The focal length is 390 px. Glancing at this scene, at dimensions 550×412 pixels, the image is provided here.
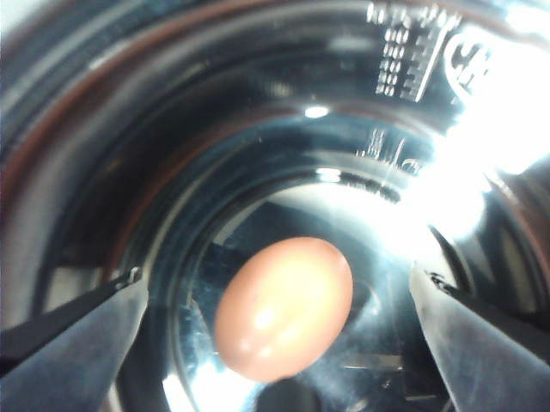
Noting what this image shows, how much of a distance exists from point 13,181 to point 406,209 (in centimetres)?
15.7

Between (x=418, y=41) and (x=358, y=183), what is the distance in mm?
83

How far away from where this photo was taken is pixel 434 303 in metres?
0.109

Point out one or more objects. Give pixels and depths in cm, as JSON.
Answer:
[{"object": "egg", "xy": [284, 309], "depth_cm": 12.6}]

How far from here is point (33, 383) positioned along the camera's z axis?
0.230 feet

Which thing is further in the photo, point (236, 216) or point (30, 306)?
point (236, 216)

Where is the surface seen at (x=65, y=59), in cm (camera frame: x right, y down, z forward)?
(-5.8, -3.9, 10.5)

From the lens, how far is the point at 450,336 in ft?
0.327

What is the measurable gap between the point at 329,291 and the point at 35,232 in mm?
95

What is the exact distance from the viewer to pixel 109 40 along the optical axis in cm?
10.7

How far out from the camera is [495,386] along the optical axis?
84 mm

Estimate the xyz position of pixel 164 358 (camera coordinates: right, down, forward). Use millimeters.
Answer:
(-51, 68, 171)

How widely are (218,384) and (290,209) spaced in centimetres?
8.8

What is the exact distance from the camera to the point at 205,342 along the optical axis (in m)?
0.181

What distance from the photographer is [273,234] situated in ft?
0.633

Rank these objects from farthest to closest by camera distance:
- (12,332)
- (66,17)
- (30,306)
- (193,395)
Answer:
(193,395) > (30,306) > (66,17) > (12,332)

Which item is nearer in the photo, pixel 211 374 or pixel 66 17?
pixel 66 17

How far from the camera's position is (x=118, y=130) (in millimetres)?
128
